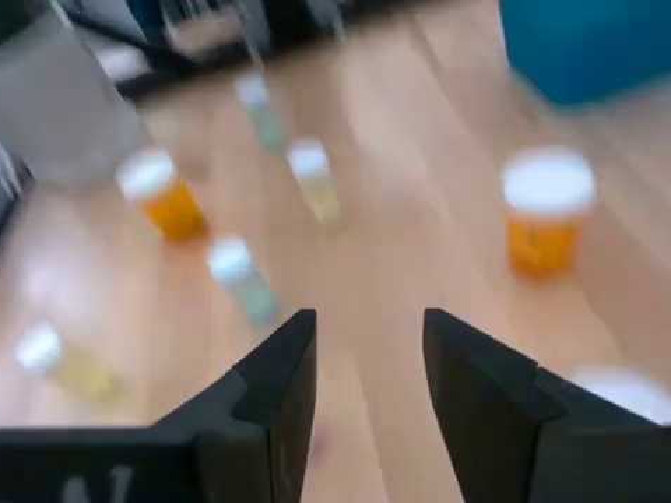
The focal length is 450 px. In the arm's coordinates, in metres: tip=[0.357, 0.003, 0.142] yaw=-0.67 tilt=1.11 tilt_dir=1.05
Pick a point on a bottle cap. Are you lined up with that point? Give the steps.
Bottle cap: pixel (39, 347)
Spot straight below the gripper: (447, 494)
Gap right in the picture ≈ -0.221 m
Gap up in the picture ≈ 0.076 m
Picture right, in the arm's axes = (cos(yaw), sin(yaw)) = (cos(-0.67), sin(-0.67)) = (0.784, -0.621)
Picture up, in the arm's axes = (-sin(yaw), cos(yaw)) = (0.621, 0.784)
Move = gap right * picture right + gap up * picture up = -0.221 * (0.784, -0.621) + 0.076 * (0.621, 0.784) = (-0.126, 0.197) m
Goal = tip + move = (0.357, 0.003) + (-0.126, 0.197) = (0.231, 0.200) m
Length of the move = sqrt((-0.126)^2 + 0.197^2) = 0.234 m
Lined up (within 0.02 m)? 0.234 >= 0.02, so no
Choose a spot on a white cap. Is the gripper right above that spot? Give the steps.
White cap: pixel (547, 176)
Spot straight below the gripper: (447, 494)
Gap right in the picture ≈ 0.081 m
Gap up in the picture ≈ 0.134 m
Picture right, in the arm's axes = (cos(yaw), sin(yaw)) = (cos(-0.67), sin(-0.67)) = (0.784, -0.621)
Picture up, in the arm's axes = (-sin(yaw), cos(yaw)) = (0.621, 0.784)
Move = gap right * picture right + gap up * picture up = 0.081 * (0.784, -0.621) + 0.134 * (0.621, 0.784) = (0.147, 0.055) m
Goal = tip + move = (0.357, 0.003) + (0.147, 0.055) = (0.504, 0.058) m
Length of the move = sqrt(0.147^2 + 0.055^2) = 0.157 m
Lined up (within 0.02 m)? 0.157 >= 0.02, so no
